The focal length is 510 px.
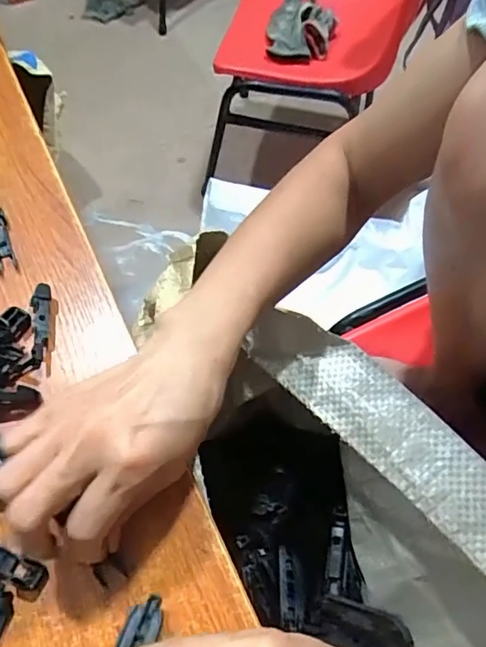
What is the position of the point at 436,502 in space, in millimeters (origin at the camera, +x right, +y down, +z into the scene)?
(120, 111, 318)

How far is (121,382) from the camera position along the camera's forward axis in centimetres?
25.2

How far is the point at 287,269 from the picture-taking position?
0.330m

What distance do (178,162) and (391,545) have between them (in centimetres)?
115.2

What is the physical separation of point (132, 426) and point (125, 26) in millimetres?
1756

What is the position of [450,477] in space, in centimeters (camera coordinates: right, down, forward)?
(12.9, 9.6, 32.1)

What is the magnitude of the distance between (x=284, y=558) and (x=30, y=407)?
246 millimetres

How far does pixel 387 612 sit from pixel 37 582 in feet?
0.887

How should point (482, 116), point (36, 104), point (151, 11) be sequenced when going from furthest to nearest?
point (151, 11) → point (36, 104) → point (482, 116)

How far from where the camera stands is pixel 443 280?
0.318 m

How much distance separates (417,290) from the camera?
58.9cm

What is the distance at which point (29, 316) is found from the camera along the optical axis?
0.333 metres

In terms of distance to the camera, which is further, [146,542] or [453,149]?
[146,542]

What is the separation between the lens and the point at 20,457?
22.8 centimetres

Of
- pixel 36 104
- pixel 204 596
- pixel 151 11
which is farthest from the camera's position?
pixel 151 11

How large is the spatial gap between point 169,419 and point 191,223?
1.045 m

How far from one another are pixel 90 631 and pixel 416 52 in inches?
42.11

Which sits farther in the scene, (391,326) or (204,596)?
(391,326)

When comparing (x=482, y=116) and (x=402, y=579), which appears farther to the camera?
(x=402, y=579)

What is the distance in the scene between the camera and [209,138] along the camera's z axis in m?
1.393

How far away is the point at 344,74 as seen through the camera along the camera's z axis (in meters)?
1.022

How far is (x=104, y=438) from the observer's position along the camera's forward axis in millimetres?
222

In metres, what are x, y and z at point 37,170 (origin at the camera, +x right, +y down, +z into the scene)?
(-0.160, -0.119, 0.398)
